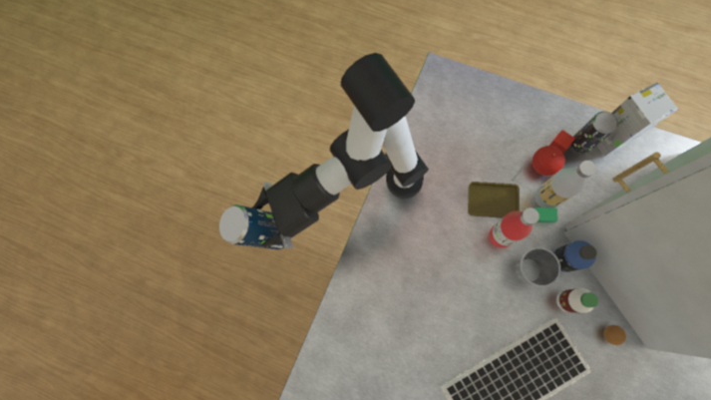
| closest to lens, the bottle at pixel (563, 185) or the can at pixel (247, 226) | The can. |
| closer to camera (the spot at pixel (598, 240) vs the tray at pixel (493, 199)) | The spot at pixel (598, 240). |
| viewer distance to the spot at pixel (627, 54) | 1980mm. |
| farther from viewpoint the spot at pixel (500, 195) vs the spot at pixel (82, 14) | The spot at pixel (82, 14). |
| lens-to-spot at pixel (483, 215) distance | 1054mm. |
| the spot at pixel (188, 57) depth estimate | 2167mm. |
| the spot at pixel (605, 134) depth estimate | 956mm. |
